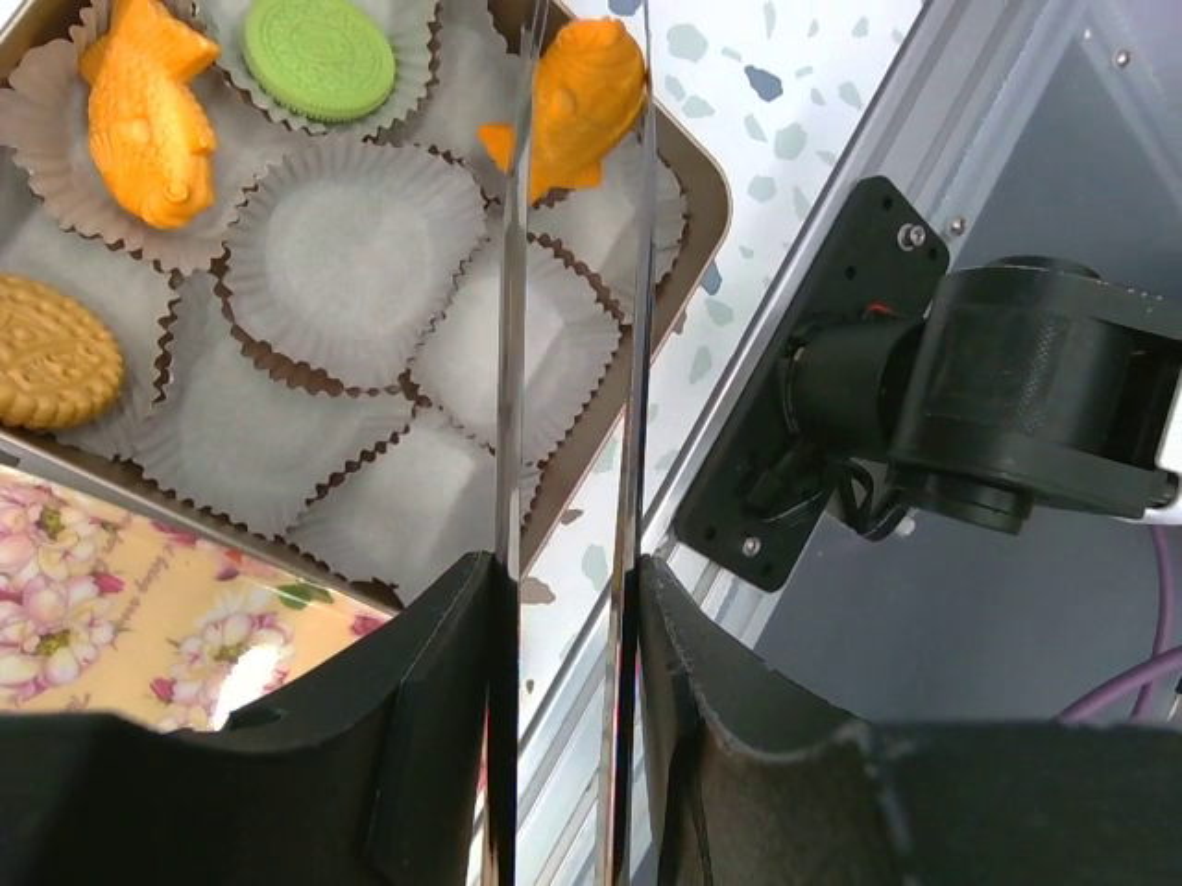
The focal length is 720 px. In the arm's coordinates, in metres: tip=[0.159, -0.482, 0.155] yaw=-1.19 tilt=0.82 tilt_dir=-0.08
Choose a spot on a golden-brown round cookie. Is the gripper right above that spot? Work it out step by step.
Golden-brown round cookie: pixel (41, 351)
Going straight down, the gripper lands at: (424, 476)
Offset right in the image ≈ -0.106 m
Offset up in the image ≈ 0.044 m
Image right, in the arm's axes = (cos(yaw), sin(yaw)) = (cos(-1.19), sin(-1.19)) = (0.372, -0.928)
Image up, in the arm's axes = (-sin(yaw), cos(yaw)) = (0.928, 0.372)
Move = offset right · image right + offset up · image up = -0.106 · (0.372, -0.928) + 0.044 · (0.928, 0.372) = (0.001, 0.115) m
Goal = tip + move = (0.159, -0.482) + (0.001, 0.115) = (0.160, -0.367) m
Length of the move = √(0.001² + 0.115²) = 0.115 m
Lined up (within 0.02 m)? 0.115 ≥ 0.02, so no
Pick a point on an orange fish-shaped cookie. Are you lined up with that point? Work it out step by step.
Orange fish-shaped cookie: pixel (577, 96)
Going straight down, the gripper lands at: (424, 476)
Offset right in the image ≈ 0.022 m
Offset up in the image ≈ 0.109 m
Image right, in the arm's axes = (cos(yaw), sin(yaw)) = (cos(-1.19), sin(-1.19)) = (0.372, -0.928)
Image up, in the arm's axes = (-sin(yaw), cos(yaw)) = (0.928, 0.372)
Move = offset right · image right + offset up · image up = 0.022 · (0.372, -0.928) + 0.109 · (0.928, 0.372) = (0.109, 0.020) m
Goal = tip + move = (0.159, -0.482) + (0.109, 0.020) = (0.268, -0.462) m
Length of the move = √(0.109² + 0.020²) = 0.111 m
Lined up (within 0.02 m)? 0.111 ≥ 0.02, so no
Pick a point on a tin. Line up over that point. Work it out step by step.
Tin: pixel (708, 211)
Going straight down, the gripper lands at: (424, 476)
Offset right in the image ≈ 0.096 m
Offset up in the image ≈ 0.095 m
Image right, in the arm's axes = (cos(yaw), sin(yaw)) = (cos(-1.19), sin(-1.19)) = (0.372, -0.928)
Image up, in the arm's axes = (-sin(yaw), cos(yaw)) = (0.928, 0.372)
Move = offset right · image right + offset up · image up = 0.096 · (0.372, -0.928) + 0.095 · (0.928, 0.372) = (0.124, -0.054) m
Goal = tip + move = (0.159, -0.482) + (0.124, -0.054) = (0.283, -0.536) m
Length of the move = √(0.124² + (-0.054)²) = 0.135 m
Already lined up (within 0.02 m)? 0.135 ≥ 0.02, so no
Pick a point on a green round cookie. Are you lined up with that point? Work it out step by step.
Green round cookie: pixel (320, 54)
Going straight down, the gripper lands at: (424, 476)
Offset right in the image ≈ -0.032 m
Offset up in the image ≈ 0.135 m
Image right, in the arm's axes = (cos(yaw), sin(yaw)) = (cos(-1.19), sin(-1.19)) = (0.372, -0.928)
Image up, in the arm's axes = (-sin(yaw), cos(yaw)) = (0.928, 0.372)
Move = offset right · image right + offset up · image up = -0.032 · (0.372, -0.928) + 0.135 · (0.928, 0.372) = (0.113, 0.080) m
Goal = tip + move = (0.159, -0.482) + (0.113, 0.080) = (0.272, -0.402) m
Length of the move = √(0.113² + 0.080²) = 0.138 m
Lined up (within 0.02 m)? 0.138 ≥ 0.02, so no
